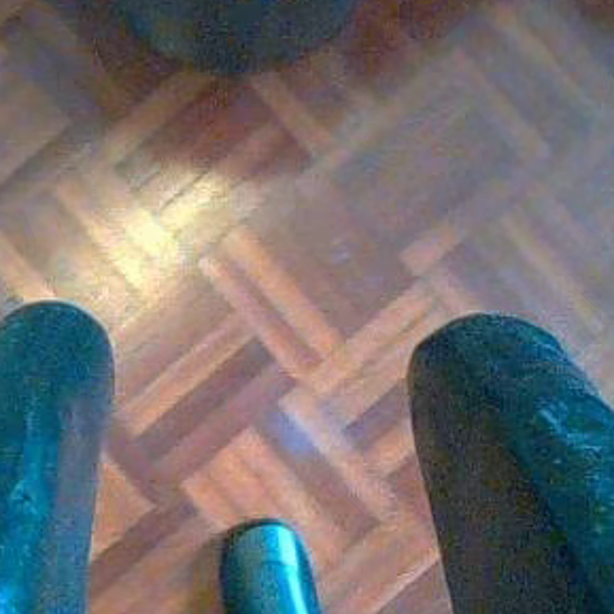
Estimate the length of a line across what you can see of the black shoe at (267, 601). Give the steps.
True size ≈ 6.7 cm
Opposite edges: (226, 610), (316, 591)
Size in pixels = √((316 − 226)² + (610 − 591)²) = 92 px
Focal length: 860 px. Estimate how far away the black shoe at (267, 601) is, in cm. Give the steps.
Distance from the camera = focal length × true size ÷ size in pixels = 860 × 6.7 ÷ 92 = 62.6 cm
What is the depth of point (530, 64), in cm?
66.9
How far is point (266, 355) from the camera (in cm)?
66.7
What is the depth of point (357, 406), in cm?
66.1
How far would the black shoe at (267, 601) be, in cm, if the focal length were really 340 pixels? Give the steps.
Distance from the camera = focal length × true size ÷ size in pixels = 340 × 6.7 ÷ 92 = 24.8 cm
